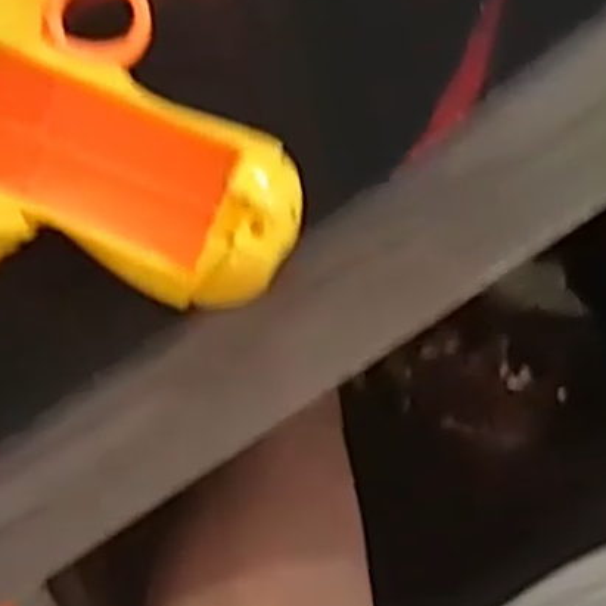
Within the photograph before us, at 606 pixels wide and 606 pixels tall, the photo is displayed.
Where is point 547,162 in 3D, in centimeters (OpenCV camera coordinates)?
(6.1, -3.5, 26.2)

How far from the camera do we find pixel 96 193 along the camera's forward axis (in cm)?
25.1

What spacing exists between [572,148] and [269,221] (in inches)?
3.18

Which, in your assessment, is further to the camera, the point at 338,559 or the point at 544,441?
the point at 544,441

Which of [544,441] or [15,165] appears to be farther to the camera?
[544,441]

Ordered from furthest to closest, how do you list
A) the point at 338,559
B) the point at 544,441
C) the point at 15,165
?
the point at 544,441, the point at 338,559, the point at 15,165

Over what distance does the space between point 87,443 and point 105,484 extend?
1.2 cm

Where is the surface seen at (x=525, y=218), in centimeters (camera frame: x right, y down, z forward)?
(5.6, -2.1, 26.4)

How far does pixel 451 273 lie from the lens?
26.4 centimetres

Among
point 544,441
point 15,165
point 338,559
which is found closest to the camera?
point 15,165

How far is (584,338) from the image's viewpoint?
48.5cm

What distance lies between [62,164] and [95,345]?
5.1 cm

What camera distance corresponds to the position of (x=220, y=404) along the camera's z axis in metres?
0.28

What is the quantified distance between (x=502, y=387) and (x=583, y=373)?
0.122 feet

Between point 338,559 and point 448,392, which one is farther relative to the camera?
point 448,392

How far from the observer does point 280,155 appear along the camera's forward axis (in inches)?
9.70

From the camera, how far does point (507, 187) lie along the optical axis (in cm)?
26.3

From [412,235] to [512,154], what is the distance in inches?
1.26

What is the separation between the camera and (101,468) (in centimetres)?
27.9

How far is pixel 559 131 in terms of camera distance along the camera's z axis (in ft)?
0.86

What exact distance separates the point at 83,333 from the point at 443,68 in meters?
0.11

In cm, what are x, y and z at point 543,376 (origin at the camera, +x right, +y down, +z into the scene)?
(11.0, 3.3, 48.4)

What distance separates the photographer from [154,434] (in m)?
0.28
